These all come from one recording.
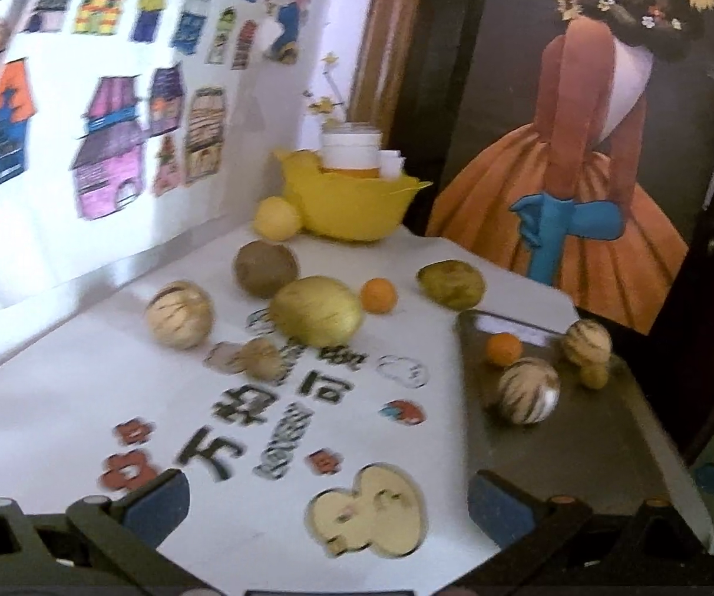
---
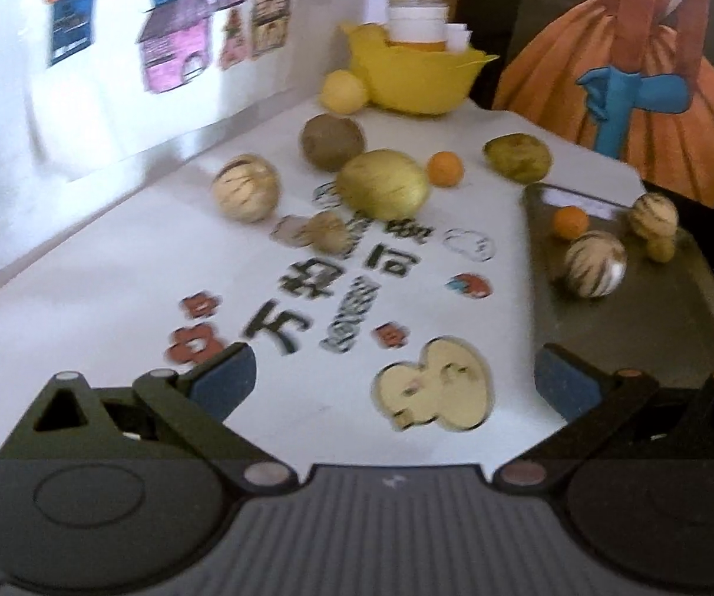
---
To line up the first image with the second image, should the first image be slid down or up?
up
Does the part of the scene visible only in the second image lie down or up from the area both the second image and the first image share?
down
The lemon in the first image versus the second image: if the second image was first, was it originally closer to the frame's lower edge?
no
